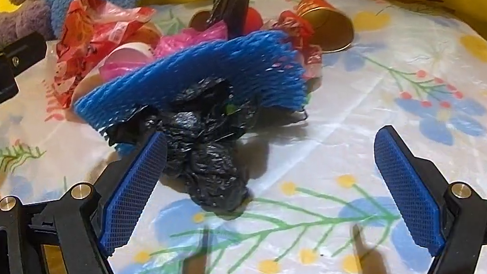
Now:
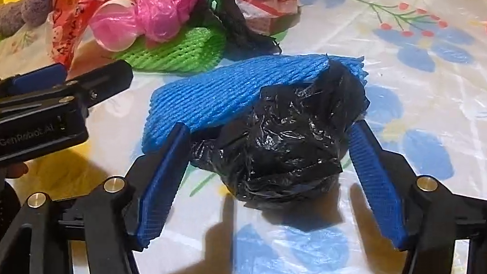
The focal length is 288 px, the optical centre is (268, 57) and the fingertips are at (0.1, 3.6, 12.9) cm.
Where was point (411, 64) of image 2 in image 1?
[432, 137]
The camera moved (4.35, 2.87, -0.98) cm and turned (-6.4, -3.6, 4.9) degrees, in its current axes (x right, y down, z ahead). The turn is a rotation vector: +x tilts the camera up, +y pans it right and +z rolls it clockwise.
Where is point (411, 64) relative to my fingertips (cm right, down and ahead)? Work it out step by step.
In image 1: (432, 137)
Lens distortion: too large to triangulate
Depth by eye: about 23.1 cm
Right of the camera: about 12.6 cm
Down from the camera: about 0.6 cm
Offset = (right, down, depth) - fingertips = (12.6, 0.6, 23.1) - (0.1, 3.6, 12.9) = (12.5, -3.0, 10.2) cm
Between the fingers? no
